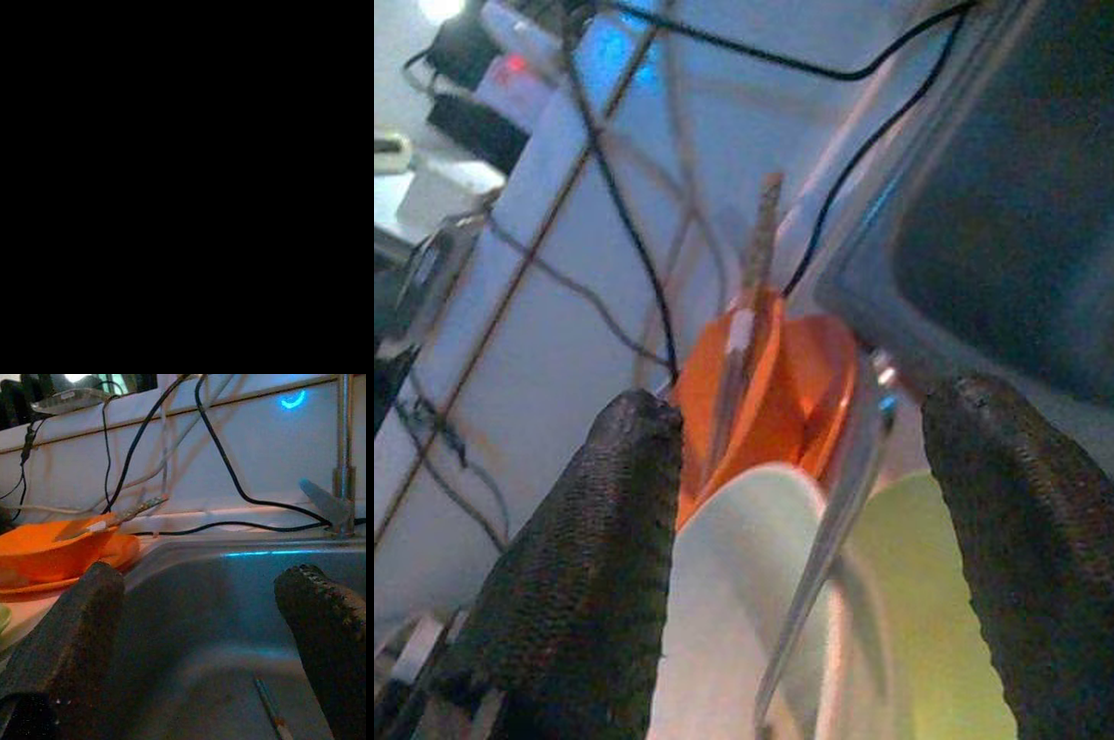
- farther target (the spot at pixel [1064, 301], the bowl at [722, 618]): The spot at pixel [1064, 301].
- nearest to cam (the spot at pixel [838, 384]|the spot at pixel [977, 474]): The spot at pixel [977, 474].
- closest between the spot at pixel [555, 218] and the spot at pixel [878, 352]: The spot at pixel [878, 352].
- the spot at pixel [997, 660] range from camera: 7.7 cm.
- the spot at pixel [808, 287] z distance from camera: 47.6 cm.
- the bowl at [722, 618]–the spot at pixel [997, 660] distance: 16.9 cm.
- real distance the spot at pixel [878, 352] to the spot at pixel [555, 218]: 27.3 cm.
